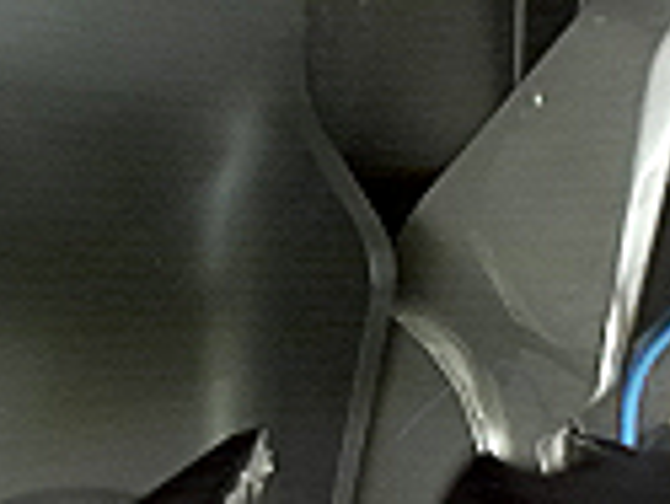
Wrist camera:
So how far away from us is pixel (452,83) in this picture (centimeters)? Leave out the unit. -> 26.2
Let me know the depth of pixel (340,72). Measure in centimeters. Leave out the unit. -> 21.3
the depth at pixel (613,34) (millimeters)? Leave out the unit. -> 125
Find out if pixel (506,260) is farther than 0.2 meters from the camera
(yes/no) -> No.
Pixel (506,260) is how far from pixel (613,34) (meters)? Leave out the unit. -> 0.063
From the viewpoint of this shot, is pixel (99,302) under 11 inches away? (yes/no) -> Yes.
